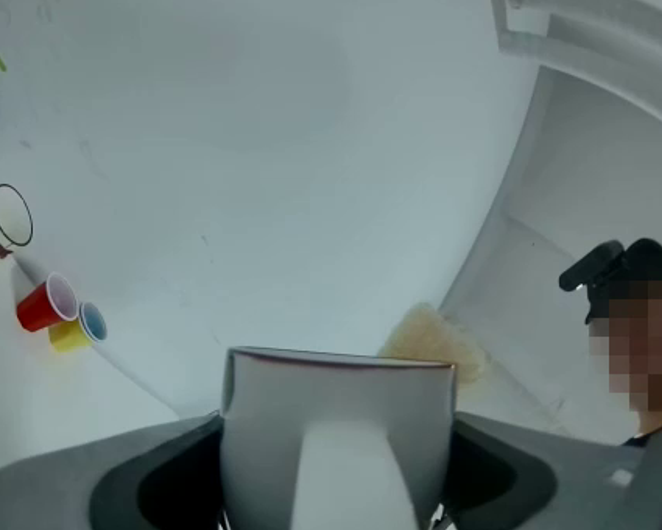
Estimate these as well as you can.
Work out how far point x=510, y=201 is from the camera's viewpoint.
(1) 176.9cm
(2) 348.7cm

1

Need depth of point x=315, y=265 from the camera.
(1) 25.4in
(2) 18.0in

1

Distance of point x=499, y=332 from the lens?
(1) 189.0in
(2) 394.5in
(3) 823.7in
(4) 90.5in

4

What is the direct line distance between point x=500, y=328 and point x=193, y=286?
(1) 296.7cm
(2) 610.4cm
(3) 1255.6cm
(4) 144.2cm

1

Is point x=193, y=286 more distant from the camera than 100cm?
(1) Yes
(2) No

2

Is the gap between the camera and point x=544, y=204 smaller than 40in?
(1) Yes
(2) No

2

